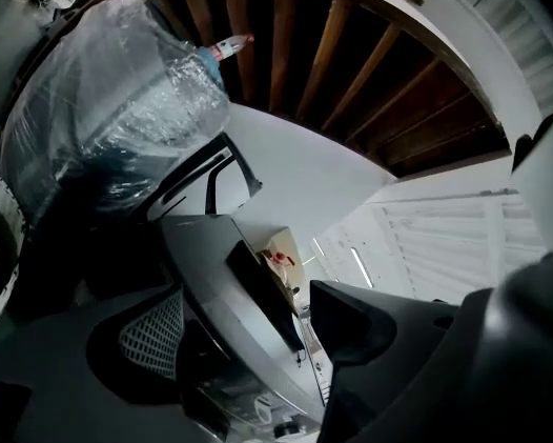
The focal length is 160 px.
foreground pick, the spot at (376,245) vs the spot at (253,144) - the spot at (253,144)
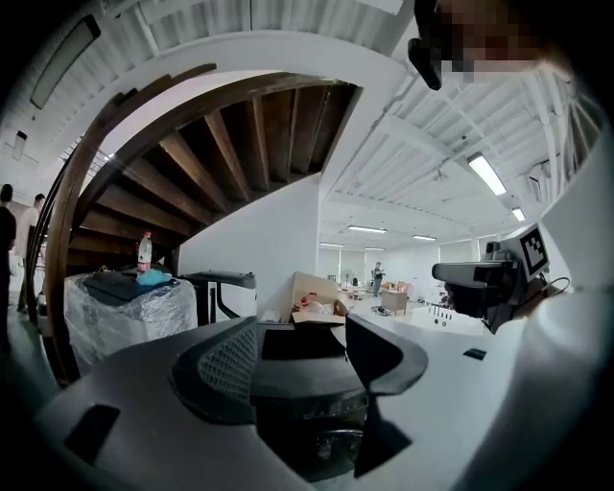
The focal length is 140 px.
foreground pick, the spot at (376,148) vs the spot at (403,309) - the spot at (376,148)
